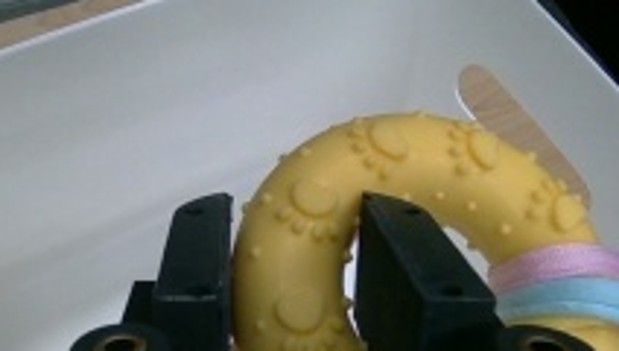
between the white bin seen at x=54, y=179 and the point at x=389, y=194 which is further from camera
the white bin seen at x=54, y=179

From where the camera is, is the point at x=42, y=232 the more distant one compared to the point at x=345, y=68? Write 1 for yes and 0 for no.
0

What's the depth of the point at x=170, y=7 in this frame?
217 mm

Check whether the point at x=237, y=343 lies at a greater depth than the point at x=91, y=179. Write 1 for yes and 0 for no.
0

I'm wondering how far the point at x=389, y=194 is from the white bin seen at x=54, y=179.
187 mm

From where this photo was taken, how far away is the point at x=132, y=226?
314 mm

